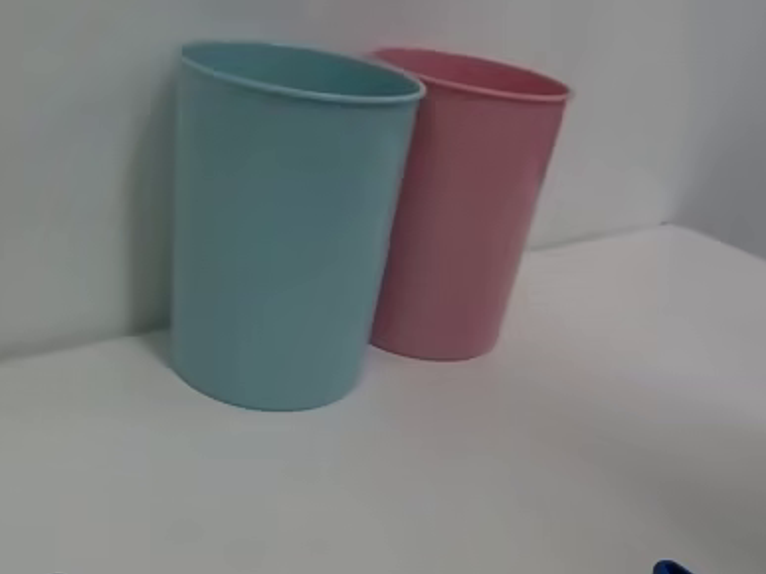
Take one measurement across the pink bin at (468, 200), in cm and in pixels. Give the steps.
Actual size ≈ 26.6 cm
Edge pixels: (470, 56), (470, 359)
Size in the image = 359 − 56 = 303 px
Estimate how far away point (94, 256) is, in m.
0.57
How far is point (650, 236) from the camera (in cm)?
105.8
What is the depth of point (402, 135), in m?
0.49
